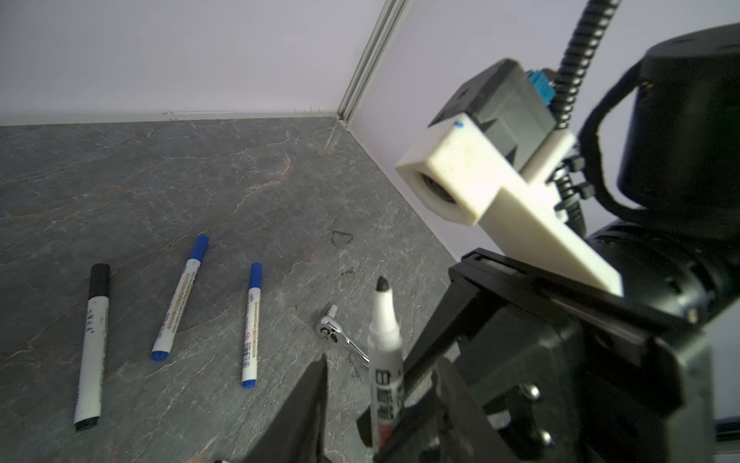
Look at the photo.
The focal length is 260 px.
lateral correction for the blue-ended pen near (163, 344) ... 20.2 cm left
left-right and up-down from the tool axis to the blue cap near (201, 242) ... 21.2 cm left, then 7.2 cm down
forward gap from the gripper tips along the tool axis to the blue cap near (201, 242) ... 22.3 cm
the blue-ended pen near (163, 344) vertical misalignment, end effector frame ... 11.9 cm down
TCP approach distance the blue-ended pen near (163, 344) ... 11.8 cm
